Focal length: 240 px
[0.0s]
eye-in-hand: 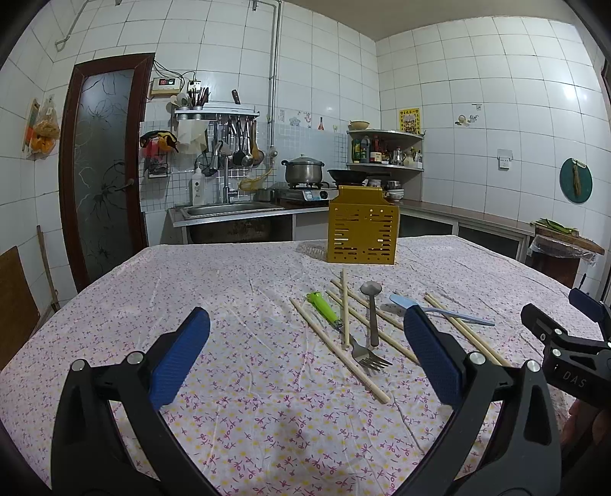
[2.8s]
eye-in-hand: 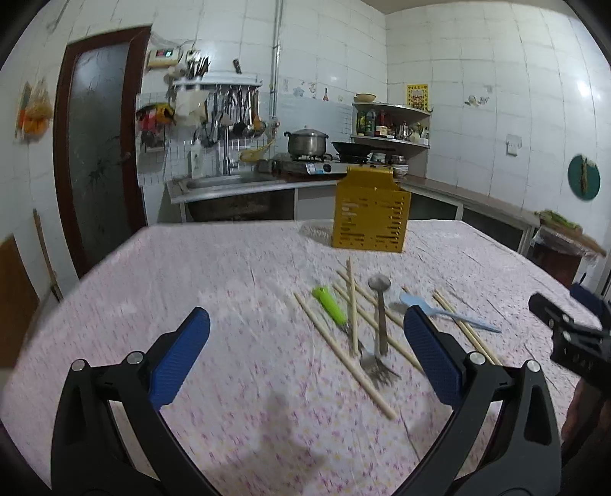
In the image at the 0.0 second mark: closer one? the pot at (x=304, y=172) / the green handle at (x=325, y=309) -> green handle
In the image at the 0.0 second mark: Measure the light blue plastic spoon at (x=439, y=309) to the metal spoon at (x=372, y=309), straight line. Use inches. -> 4.0
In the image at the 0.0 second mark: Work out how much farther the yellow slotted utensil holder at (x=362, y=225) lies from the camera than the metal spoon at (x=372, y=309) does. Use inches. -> 6.9
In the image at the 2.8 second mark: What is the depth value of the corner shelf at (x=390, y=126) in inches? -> 74.5
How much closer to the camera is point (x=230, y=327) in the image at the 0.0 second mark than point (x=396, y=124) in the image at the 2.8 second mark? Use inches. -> 64.7
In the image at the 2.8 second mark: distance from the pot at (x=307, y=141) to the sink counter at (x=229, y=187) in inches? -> 24.2
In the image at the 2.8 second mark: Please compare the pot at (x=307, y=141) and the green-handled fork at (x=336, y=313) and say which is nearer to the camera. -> green-handled fork
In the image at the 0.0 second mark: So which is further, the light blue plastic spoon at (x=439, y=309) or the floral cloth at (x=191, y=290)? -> floral cloth
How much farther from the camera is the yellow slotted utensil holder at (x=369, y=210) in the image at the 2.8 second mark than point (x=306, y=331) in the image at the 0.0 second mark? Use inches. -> 6.8
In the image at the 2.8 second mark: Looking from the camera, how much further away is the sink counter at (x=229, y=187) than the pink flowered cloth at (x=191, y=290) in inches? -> 27.2
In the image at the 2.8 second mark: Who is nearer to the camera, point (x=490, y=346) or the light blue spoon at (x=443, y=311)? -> point (x=490, y=346)
